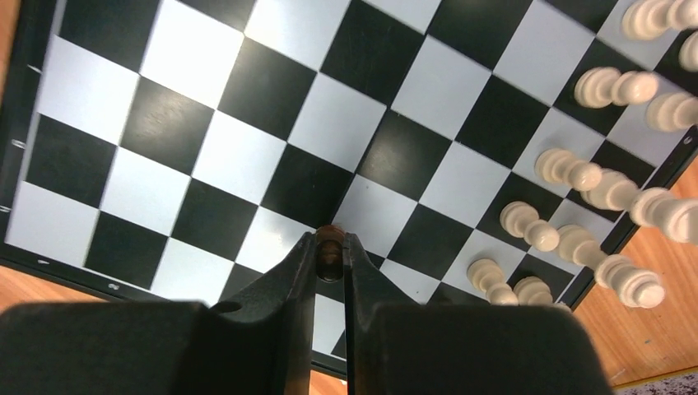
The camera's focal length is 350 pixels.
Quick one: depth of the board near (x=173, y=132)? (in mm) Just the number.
146
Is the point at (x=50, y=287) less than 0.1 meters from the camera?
No
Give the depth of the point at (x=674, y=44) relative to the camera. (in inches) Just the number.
5.8
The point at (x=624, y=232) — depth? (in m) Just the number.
0.175
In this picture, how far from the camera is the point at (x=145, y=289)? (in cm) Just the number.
16.9
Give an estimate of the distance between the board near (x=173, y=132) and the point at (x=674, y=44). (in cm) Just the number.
21.2
